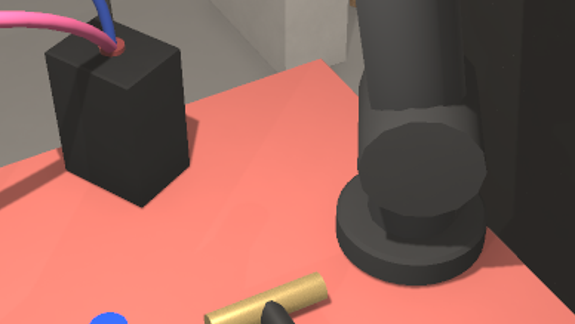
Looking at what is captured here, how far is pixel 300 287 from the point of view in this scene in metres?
1.014

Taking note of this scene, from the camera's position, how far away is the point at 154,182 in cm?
112.8

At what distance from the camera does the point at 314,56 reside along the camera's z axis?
2.382 meters

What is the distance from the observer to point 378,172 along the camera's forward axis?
0.971 meters

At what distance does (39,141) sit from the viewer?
7.371 ft

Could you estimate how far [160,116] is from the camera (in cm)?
109.2

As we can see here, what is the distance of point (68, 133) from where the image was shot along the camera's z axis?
3.697ft

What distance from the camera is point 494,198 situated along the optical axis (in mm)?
1452

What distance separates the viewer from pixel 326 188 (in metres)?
1.150

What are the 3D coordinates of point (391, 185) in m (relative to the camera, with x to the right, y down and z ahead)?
(0.090, 0.020, 0.981)

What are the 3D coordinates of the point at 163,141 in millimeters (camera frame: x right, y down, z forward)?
(-120, -20, 1113)
